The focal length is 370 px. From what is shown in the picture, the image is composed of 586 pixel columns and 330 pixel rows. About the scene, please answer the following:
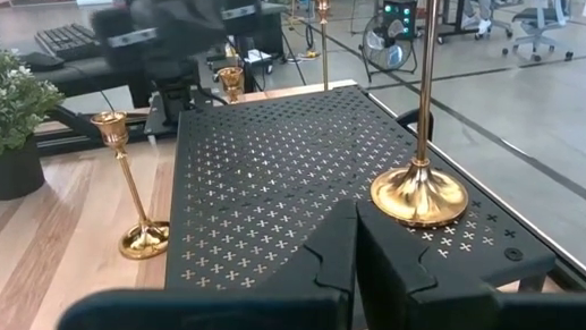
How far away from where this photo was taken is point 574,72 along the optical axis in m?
3.12

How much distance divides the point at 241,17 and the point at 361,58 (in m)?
3.52

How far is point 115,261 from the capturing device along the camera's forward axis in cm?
43.7

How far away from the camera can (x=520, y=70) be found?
10.666 feet

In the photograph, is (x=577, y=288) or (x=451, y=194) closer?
(x=451, y=194)

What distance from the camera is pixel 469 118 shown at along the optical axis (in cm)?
249.5

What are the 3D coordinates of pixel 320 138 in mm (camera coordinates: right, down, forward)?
(27, -25, 356)

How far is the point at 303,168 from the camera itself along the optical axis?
0.31 meters

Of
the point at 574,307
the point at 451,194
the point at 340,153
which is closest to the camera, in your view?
the point at 574,307

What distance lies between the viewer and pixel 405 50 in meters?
3.47

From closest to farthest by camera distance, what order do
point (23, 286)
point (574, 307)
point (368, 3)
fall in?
point (574, 307) < point (23, 286) < point (368, 3)

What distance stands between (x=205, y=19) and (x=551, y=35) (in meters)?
4.95

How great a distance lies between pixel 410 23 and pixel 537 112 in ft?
5.22

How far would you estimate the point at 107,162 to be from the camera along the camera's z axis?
0.65m

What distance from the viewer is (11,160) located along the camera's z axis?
538 millimetres

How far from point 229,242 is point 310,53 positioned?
389.6 centimetres

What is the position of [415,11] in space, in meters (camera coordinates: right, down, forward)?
(1.238, -1.546, 3.574)

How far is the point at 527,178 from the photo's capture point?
1850mm

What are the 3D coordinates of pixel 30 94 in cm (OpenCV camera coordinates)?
(-35.2, -9.5, 51.5)

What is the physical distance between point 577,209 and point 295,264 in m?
2.05

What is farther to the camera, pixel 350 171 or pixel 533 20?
pixel 533 20

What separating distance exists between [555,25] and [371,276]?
4.28 m
